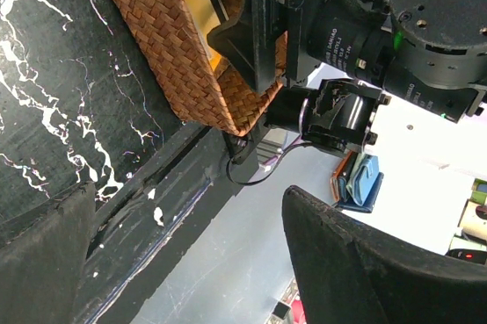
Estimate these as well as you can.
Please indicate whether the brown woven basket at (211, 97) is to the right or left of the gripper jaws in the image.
Right.
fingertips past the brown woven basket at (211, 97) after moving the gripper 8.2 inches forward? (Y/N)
Y.
